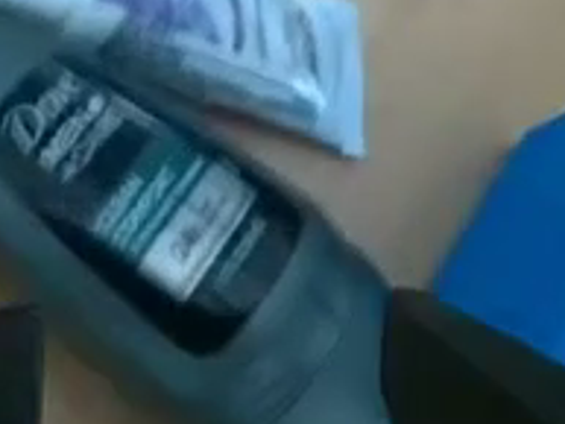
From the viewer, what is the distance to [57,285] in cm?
14.4

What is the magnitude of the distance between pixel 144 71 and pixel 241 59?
0.071 feet

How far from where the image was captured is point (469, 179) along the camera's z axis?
0.244m

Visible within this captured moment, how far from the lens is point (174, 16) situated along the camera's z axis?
173 mm

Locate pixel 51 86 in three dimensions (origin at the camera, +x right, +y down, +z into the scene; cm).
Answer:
(-3.7, -2.0, 14.9)

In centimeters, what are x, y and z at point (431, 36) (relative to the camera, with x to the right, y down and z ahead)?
(3.6, -4.4, 24.2)

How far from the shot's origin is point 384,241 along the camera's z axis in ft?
0.735

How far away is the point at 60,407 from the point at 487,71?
0.143 m

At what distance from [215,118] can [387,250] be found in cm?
5.3

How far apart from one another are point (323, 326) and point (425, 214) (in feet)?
0.272

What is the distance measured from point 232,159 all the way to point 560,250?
0.233 feet

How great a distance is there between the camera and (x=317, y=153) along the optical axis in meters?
0.215

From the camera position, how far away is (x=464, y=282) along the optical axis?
0.218 m

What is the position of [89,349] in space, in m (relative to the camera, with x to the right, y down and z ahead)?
(-0.032, 0.022, 0.154)

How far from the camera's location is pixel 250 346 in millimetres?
150

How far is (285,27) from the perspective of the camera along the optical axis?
200mm

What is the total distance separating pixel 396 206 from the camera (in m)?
0.227

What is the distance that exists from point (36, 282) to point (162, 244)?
2.1 cm
